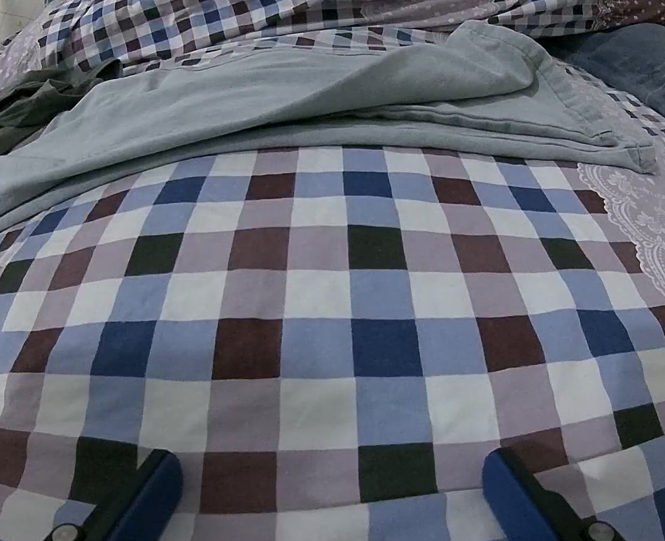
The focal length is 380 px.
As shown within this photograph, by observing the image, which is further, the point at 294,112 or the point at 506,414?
the point at 294,112

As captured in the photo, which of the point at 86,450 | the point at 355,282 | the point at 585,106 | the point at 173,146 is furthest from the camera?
the point at 585,106

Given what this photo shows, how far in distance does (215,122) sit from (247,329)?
0.495ft

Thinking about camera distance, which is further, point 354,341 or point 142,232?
point 142,232

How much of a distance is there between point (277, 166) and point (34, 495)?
19.4 cm

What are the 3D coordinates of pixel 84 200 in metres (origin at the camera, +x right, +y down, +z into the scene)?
(-0.156, -0.052, 0.203)

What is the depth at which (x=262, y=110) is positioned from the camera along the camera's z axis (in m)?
0.217

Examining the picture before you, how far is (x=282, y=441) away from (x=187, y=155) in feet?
0.593

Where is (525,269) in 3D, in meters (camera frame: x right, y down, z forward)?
(0.087, -0.004, 0.156)

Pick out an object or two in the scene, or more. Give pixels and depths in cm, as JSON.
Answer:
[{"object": "bedsheet", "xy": [315, 311], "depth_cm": 13.7}, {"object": "light grey-blue garment", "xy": [242, 107], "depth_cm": 23.7}]

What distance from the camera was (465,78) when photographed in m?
0.260

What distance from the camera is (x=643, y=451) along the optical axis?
0.299ft

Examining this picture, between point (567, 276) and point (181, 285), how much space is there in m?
0.170

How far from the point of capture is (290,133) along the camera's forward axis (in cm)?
22.1

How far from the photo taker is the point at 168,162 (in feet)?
0.706

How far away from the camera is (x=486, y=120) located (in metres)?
0.241

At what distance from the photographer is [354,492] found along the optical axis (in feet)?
0.303

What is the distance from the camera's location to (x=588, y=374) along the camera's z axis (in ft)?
0.384
